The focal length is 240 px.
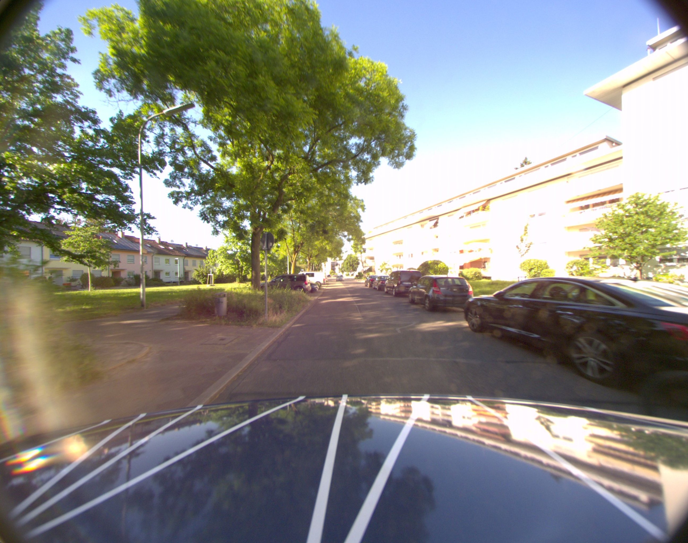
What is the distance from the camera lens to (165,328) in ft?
24.7

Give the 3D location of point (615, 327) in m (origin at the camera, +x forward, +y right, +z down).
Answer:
(3.08, 3.44, 0.67)

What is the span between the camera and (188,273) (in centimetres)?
5581

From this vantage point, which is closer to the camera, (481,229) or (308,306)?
(308,306)

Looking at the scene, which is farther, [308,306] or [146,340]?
[308,306]

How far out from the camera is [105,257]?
2409 centimetres

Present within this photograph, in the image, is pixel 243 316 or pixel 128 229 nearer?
pixel 243 316

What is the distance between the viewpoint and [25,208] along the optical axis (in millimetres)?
11096

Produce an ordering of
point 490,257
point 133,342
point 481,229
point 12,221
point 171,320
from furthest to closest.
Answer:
point 481,229 → point 490,257 → point 12,221 → point 171,320 → point 133,342

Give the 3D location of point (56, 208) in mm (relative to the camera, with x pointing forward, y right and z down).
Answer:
(11620, -13914, -3152)

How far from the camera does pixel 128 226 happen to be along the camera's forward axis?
44.3ft

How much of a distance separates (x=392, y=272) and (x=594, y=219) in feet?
105

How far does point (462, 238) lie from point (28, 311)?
4310cm

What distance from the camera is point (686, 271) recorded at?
18.1m

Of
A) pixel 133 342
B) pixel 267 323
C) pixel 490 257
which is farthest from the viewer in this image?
pixel 490 257

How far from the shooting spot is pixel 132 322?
8.31 meters

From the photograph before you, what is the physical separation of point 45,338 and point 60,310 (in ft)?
1.56

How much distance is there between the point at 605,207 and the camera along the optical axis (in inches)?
1051

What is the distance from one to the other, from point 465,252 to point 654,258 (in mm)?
21968

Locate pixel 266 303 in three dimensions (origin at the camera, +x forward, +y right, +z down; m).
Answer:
(8.87, -2.89, 1.08)

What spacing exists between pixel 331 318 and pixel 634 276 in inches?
1091

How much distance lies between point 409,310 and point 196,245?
2762 inches

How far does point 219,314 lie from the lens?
7560 millimetres
